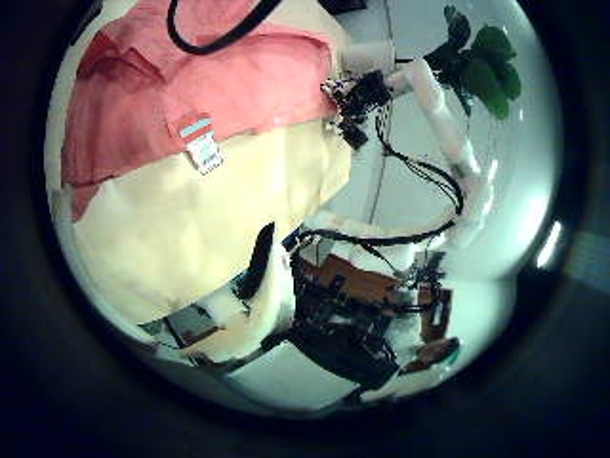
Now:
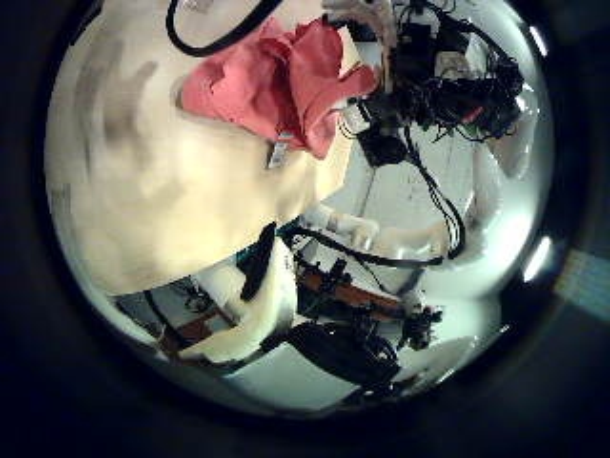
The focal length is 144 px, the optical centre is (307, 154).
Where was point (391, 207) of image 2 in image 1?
[407, 190]
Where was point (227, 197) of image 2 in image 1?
[198, 247]
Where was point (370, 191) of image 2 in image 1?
[384, 176]
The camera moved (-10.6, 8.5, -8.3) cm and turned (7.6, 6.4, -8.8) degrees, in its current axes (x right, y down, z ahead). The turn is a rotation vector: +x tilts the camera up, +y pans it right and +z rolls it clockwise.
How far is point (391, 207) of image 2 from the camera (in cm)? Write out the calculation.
In image 1: (407, 190)
Lens distortion: too large to triangulate
Depth ≈ 116.2 cm
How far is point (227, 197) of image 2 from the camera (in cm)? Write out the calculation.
In image 1: (198, 247)
Lens distortion: too large to triangulate
Depth ≈ 22.8 cm
